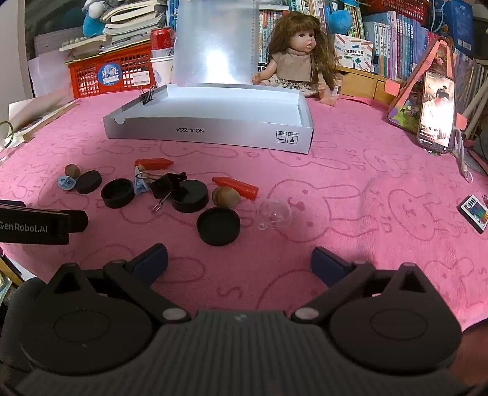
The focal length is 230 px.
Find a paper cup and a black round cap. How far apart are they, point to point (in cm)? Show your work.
Paper cup: at (161, 65), depth ~ 50.5 cm
Black round cap: at (219, 224), depth ~ 17.6 cm
Difference in the image plane ~ 41.3 cm
Depth difference = 50.5 - 17.6 = 32.9 cm
Straight-line distance = sqrt(difference in the image plane**2 + depth difference**2) = sqrt(41.3**2 + 32.9**2) = 52.8 cm
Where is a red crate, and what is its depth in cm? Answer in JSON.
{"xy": [133, 59], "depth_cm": 54.7}
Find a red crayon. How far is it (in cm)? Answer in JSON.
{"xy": [248, 191], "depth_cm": 20.2}
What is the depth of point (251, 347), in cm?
4.5
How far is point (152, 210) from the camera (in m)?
0.193
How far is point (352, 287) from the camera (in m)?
0.069
